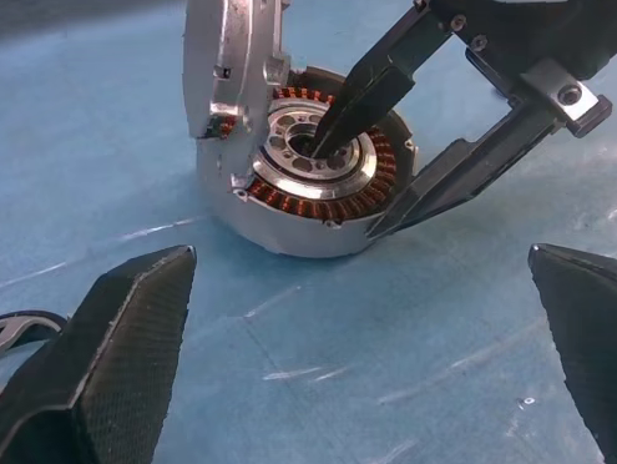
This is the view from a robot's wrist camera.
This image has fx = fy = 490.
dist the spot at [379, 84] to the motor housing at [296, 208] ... 5.7 cm
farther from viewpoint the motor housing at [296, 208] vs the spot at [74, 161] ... The spot at [74, 161]
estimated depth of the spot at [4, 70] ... 31.3 cm
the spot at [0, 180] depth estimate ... 23.0 cm
